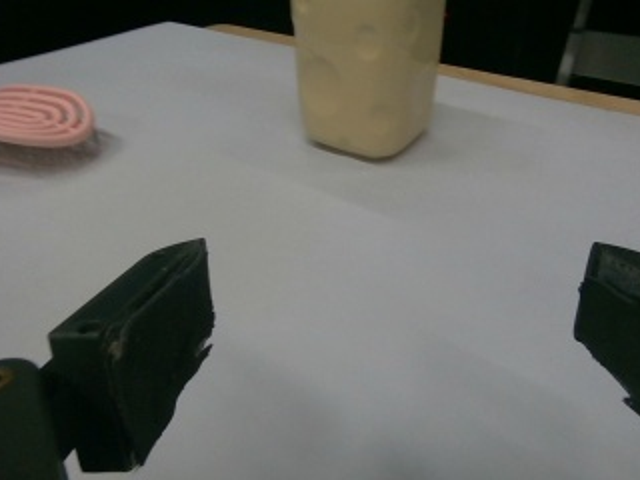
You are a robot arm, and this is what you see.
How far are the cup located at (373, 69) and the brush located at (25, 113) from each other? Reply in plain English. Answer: A string stretched from the cup located at (373, 69) to the brush located at (25, 113) would measure 9.7in.
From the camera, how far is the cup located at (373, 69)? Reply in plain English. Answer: The estimated depth of the cup located at (373, 69) from the camera is 10.3in.
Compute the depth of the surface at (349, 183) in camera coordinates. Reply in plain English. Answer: The image puts the surface at (349, 183) at a depth of 11.4in.
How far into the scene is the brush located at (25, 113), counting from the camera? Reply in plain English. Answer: From the look of it, the brush located at (25, 113) is 12.6in from the camera.
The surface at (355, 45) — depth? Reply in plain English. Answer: In camera coordinates, the surface at (355, 45) has a depth of 10.2in.
